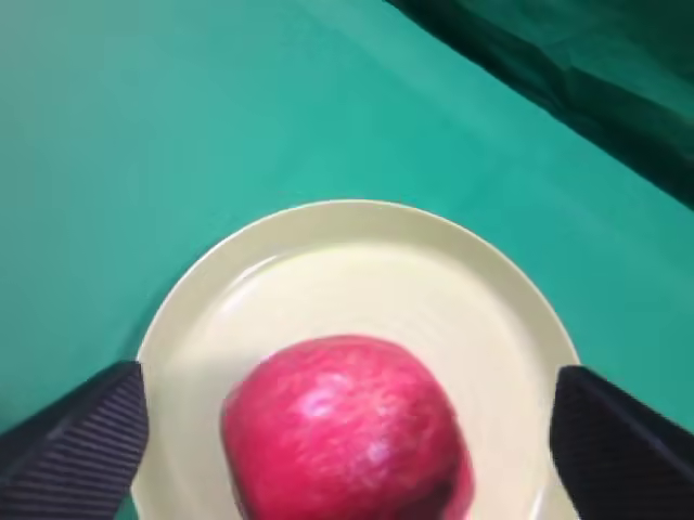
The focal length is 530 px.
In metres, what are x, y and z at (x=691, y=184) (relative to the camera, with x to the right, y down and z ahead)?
(0.201, -0.042, 0.311)

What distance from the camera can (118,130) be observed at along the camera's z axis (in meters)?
0.295

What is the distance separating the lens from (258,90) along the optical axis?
31.8 cm

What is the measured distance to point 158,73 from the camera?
1.046ft

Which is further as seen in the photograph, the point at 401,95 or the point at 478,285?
the point at 401,95

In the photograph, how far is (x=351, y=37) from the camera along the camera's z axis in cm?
34.8

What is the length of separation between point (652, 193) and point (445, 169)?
120 millimetres

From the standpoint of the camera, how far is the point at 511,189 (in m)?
0.296

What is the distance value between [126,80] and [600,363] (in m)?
0.298

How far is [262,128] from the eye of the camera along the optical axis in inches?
11.95

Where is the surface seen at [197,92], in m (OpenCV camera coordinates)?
(-0.086, -0.096, 0.314)

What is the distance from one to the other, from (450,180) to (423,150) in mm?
25

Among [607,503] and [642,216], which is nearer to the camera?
[607,503]

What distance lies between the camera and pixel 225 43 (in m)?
0.336

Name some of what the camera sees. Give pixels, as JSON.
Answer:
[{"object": "glossy crimson-magenta apple", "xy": [344, 428]}]

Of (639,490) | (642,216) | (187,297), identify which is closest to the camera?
(639,490)

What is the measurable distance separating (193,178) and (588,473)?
24.0cm

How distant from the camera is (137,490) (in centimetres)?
10.2
